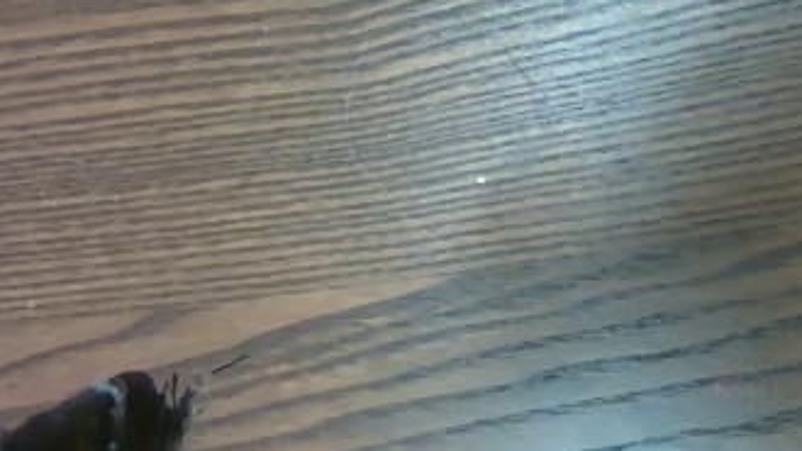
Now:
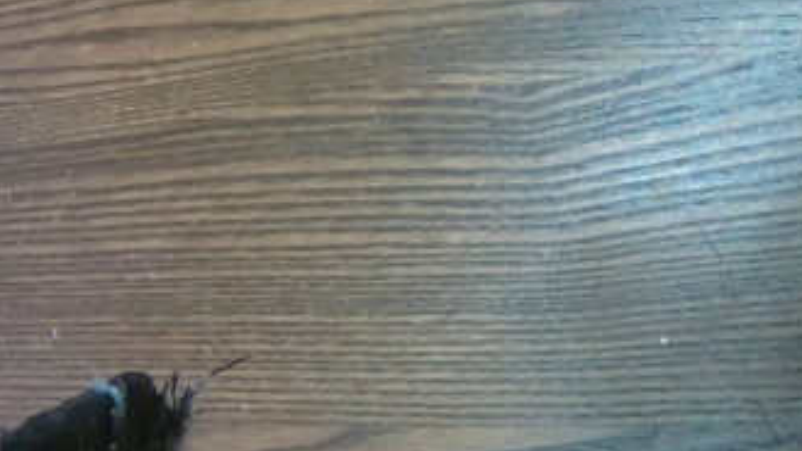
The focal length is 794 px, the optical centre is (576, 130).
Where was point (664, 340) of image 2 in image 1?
[481, 179]
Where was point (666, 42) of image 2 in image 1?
out of view
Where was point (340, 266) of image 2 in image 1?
[119, 137]
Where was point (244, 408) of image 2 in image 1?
[31, 305]
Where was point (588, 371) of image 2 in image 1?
[404, 221]
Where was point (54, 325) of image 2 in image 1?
out of view
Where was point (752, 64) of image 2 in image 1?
out of view
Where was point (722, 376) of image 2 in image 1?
[545, 211]
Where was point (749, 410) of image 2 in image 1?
[574, 243]
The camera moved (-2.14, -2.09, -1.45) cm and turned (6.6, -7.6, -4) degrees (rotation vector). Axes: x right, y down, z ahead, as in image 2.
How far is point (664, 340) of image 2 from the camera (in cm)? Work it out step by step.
Same point in image 1: (481, 179)
Lens distortion: small
Corrected for the turn = (481, 179) rotated by (-6.6, 7.6, 4) degrees = (580, 268)
Disparity in x = 580 - 664 = -84 px
Pixels from centre = 580 - 576 = 4 px
Depth = (focal length * move right - pixels from centre * move ahead) / disparity = (794 * (-2.14) - 4 * (-1.45)) / (-84) = (-1699.16 - (-5.8)) / (-84) = -1693.36 / (-84) = 20.2 cm
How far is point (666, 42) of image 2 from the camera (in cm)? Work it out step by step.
Same point in image 1: out of view, so can't triangulate
Estimated depth: about 20.3 cm
